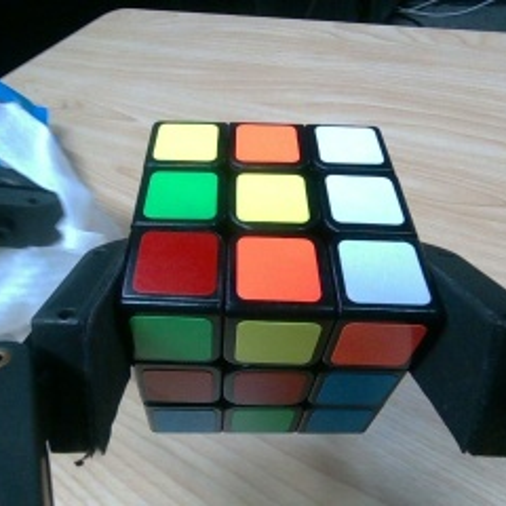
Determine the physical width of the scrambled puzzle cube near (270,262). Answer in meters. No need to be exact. about 0.05 m
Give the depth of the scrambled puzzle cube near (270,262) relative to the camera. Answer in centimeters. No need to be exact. about 8 cm
